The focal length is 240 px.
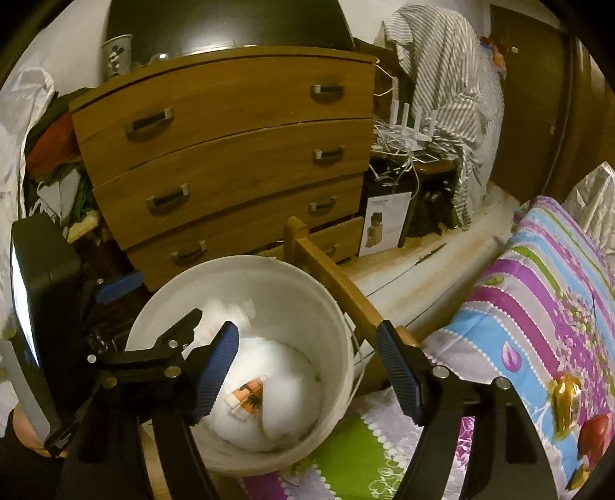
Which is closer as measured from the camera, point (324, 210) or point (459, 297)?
point (324, 210)

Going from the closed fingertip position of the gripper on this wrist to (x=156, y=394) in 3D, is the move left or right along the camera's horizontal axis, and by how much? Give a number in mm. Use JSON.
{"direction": "left", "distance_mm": 55}

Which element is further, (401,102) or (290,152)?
(401,102)

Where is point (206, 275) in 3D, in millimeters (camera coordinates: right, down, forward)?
(-129, 16, 283)

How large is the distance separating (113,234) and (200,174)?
0.839ft

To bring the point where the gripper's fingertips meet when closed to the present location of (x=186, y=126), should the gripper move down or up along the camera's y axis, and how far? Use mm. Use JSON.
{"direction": "up", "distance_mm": 321}

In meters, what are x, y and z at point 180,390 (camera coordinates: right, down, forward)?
(-0.046, 0.046, 0.067)

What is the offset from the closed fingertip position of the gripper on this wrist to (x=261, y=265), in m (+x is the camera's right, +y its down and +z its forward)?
(-0.058, -0.033, 0.162)

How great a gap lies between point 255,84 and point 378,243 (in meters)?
0.805

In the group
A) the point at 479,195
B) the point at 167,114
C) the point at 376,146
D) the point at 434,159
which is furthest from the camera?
the point at 479,195

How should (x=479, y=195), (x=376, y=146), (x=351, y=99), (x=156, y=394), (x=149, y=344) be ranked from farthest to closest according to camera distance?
(x=479, y=195) → (x=376, y=146) → (x=351, y=99) → (x=149, y=344) → (x=156, y=394)

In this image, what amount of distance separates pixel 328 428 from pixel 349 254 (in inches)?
33.35

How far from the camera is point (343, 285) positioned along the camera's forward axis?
0.280m

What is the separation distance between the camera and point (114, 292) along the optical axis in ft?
0.517

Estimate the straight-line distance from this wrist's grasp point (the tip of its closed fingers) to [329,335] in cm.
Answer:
13.5

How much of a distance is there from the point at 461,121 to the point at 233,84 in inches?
41.62

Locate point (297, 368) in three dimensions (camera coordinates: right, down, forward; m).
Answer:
(-0.016, 0.172, 0.360)

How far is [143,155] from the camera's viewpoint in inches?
14.40

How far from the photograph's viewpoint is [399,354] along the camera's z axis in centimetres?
9.2

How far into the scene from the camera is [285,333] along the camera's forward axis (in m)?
0.369

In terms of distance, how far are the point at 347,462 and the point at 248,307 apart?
247 millimetres

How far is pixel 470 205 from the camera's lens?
1101 mm

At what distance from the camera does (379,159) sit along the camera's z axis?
2.700 ft

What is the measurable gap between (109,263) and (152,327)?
0.457m

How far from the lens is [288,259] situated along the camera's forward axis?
0.365 m

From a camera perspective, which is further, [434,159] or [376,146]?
[434,159]

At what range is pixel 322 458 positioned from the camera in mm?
162
